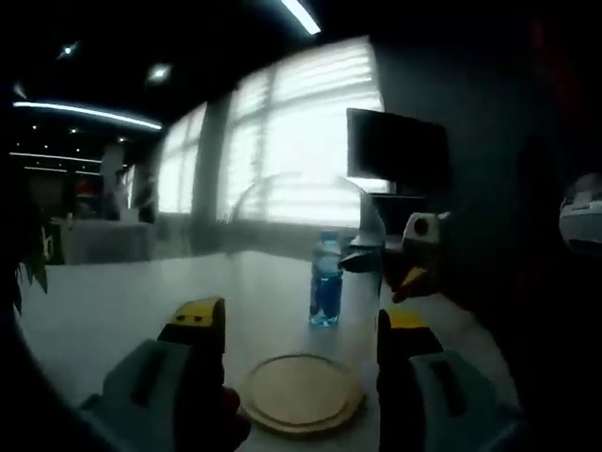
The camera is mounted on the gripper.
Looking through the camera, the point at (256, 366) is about 24.1 centimetres away.
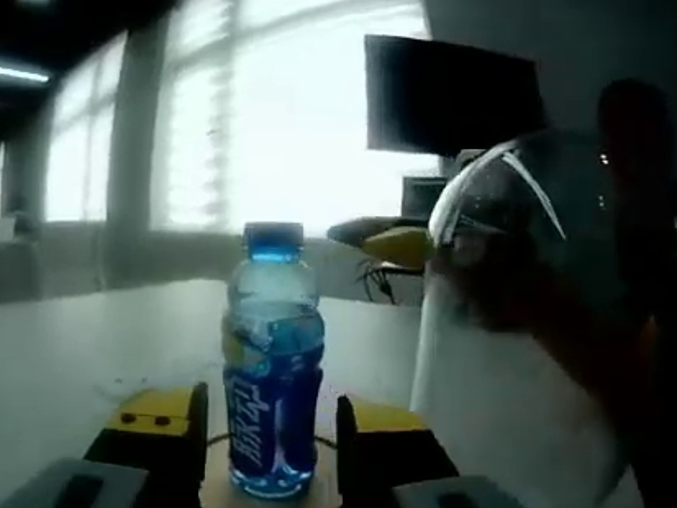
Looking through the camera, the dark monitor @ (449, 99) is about 96.9 centimetres away.
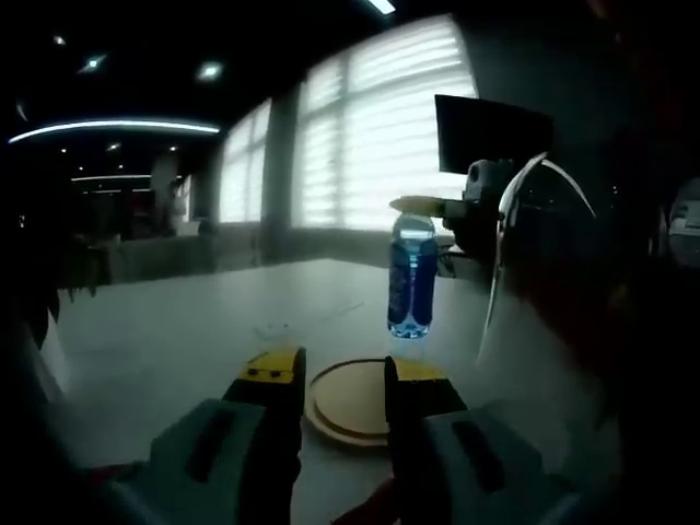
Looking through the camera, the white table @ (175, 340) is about 32.6 centimetres away.
